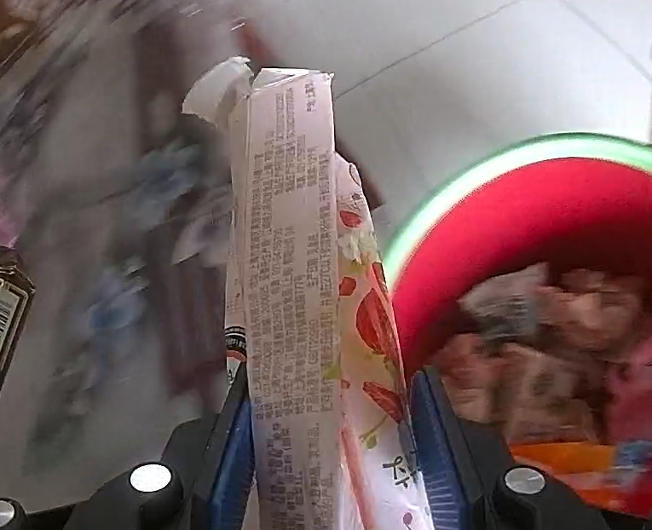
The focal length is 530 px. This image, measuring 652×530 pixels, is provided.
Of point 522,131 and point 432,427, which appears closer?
point 432,427

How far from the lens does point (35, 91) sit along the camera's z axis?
50.7 cm

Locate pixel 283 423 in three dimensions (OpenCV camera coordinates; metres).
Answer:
(-0.008, 0.031, 0.099)

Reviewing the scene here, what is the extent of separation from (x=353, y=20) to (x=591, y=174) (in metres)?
1.37

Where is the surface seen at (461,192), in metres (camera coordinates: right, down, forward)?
(0.080, -0.043, 0.303)

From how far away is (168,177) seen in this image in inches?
12.41

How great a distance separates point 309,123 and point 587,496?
278mm

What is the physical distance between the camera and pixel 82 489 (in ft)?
0.82

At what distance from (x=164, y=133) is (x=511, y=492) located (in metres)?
0.32

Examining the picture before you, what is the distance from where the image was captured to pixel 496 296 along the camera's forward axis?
1.269 feet

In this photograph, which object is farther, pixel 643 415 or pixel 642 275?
pixel 642 275

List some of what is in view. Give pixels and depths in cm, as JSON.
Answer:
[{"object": "red bin", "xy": [616, 191], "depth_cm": 28.6}]

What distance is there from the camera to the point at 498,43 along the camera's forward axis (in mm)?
1194

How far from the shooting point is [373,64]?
1350 millimetres

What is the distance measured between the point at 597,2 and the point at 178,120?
1.25 meters

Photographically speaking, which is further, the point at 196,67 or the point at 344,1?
the point at 344,1

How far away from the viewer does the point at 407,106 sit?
123.3 cm

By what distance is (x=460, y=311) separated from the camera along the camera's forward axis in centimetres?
37.9
